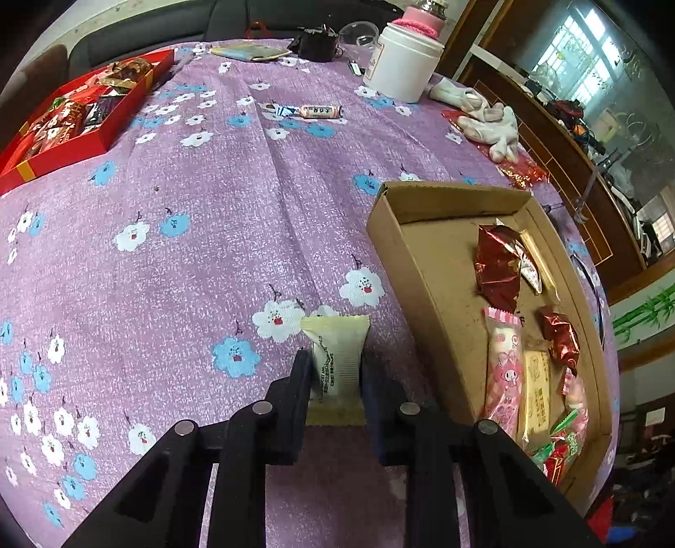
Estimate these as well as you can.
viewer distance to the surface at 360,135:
21 cm.
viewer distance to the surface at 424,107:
28 cm.
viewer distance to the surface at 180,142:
16 cm.
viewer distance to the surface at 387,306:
14 cm.
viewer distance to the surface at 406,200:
15 cm.
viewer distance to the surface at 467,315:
16 cm.
